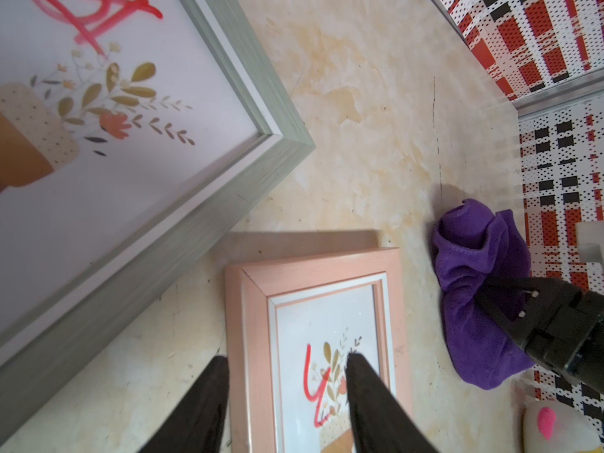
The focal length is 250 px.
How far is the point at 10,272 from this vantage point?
0.085m

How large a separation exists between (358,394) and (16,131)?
150 millimetres

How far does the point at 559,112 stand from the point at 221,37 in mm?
744

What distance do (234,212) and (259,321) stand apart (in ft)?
0.185

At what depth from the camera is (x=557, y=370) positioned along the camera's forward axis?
24.1 cm

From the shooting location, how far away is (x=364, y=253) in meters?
0.190

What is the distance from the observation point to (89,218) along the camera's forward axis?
3.95 inches

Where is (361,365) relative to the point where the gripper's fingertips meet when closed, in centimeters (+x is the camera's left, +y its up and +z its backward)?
(-2.6, 0.6, 0.8)

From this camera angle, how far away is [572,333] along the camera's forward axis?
0.786 ft

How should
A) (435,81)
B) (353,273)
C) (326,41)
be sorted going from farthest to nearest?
(435,81), (326,41), (353,273)

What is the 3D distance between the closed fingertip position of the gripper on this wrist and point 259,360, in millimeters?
46

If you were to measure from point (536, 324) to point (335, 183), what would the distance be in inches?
9.21

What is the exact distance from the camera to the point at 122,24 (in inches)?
4.37

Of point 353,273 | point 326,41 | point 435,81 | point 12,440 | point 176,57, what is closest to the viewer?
point 12,440

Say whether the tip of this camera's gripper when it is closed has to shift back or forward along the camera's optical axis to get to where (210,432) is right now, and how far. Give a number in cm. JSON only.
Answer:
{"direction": "back", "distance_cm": 2.1}

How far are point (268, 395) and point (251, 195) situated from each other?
10.2cm

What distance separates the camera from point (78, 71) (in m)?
0.101

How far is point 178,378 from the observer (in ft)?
0.394

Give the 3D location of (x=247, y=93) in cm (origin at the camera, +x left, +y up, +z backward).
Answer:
(3.2, 7.3, -14.6)

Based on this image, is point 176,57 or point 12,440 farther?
point 176,57

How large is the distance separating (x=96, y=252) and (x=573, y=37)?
715mm

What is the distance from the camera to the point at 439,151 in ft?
1.052

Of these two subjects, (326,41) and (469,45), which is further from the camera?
(469,45)

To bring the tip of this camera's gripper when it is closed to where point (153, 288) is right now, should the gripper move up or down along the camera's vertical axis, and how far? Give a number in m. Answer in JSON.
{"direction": "up", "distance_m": 0.026}

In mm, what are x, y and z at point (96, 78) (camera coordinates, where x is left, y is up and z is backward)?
(91, 61, -104)

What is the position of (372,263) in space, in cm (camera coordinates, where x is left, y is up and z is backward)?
(-5.2, -2.6, -19.6)

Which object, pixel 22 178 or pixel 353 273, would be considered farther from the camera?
pixel 353 273
